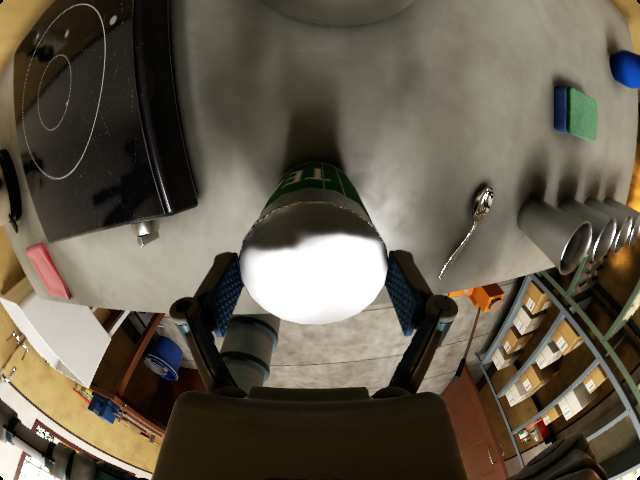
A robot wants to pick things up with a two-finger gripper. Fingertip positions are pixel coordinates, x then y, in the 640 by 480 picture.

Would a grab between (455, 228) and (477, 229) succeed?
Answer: Yes

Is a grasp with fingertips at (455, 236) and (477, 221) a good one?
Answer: No

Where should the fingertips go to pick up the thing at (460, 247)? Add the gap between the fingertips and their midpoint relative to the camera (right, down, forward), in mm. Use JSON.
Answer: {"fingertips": [[461, 192], [478, 237]], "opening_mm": 74, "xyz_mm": [185, -29, 252]}

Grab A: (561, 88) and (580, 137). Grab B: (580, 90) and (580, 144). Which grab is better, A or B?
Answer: B

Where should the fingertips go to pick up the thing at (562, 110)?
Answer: [[571, 142], [572, 85]]

